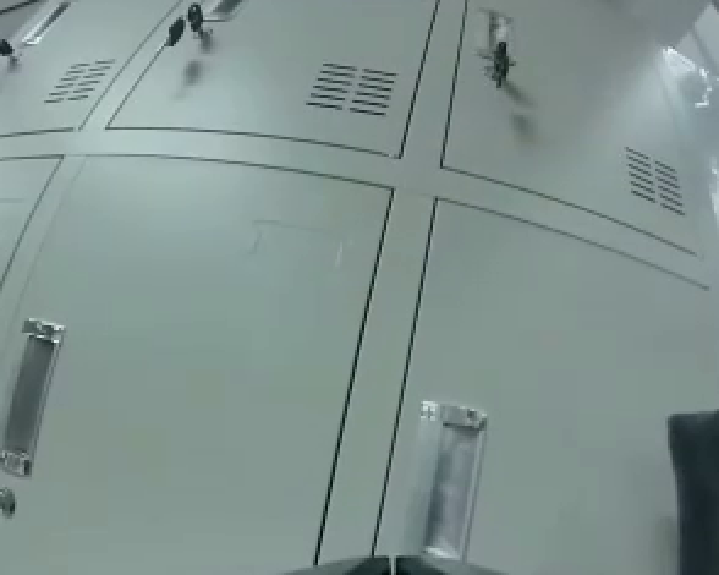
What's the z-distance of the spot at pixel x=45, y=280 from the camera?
0.235 m.
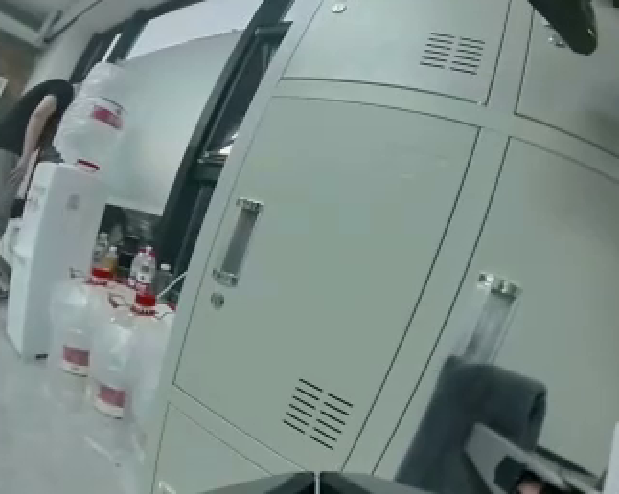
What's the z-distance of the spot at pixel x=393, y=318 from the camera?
0.260 m.
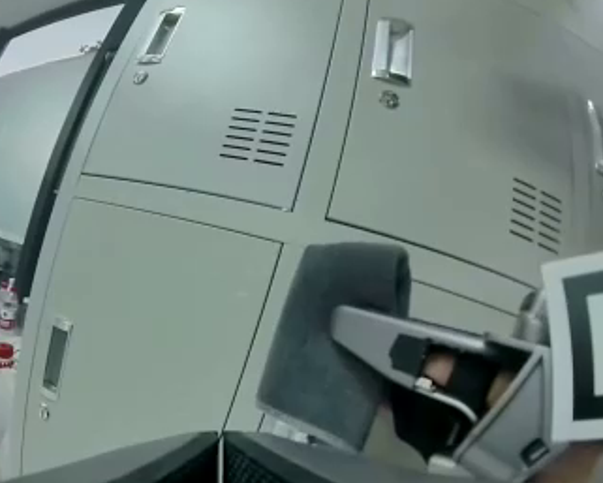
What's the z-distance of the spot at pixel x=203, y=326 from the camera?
0.235 m.
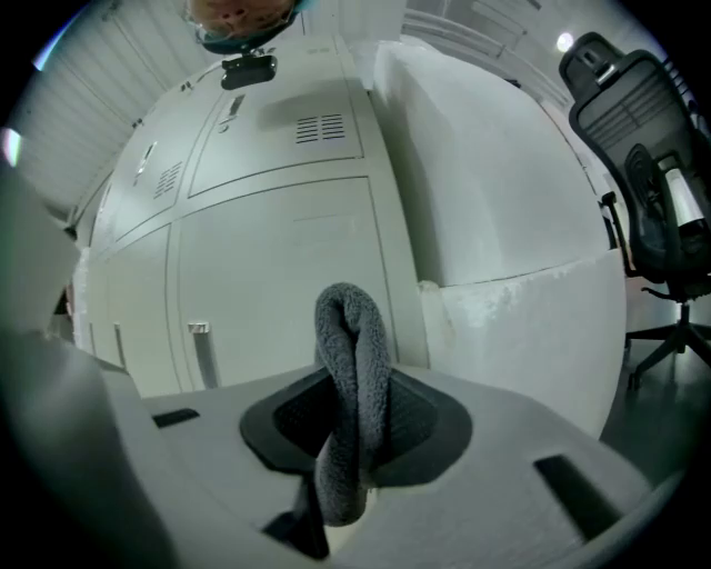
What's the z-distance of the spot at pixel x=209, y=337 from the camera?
0.152 m.
